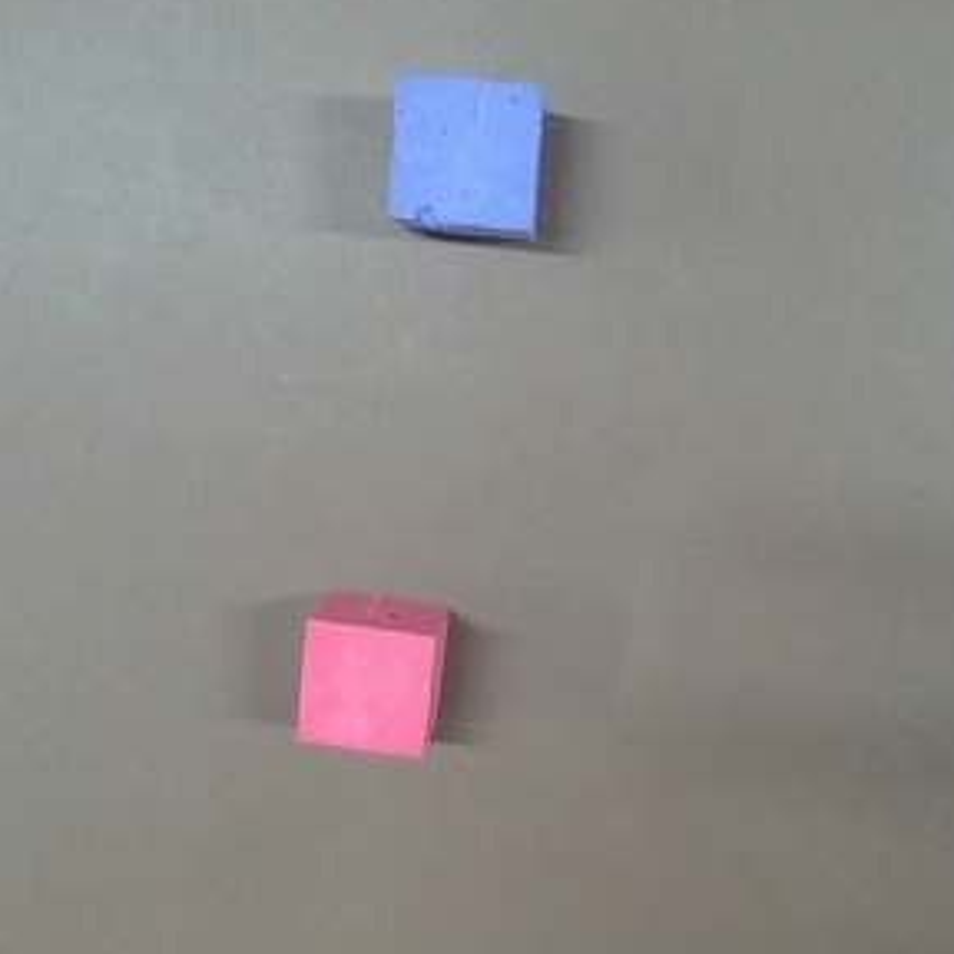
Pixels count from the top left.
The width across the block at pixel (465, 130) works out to 5.9 centimetres.
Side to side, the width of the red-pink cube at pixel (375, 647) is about 6.3 centimetres.
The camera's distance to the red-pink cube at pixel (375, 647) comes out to 58.0 centimetres.
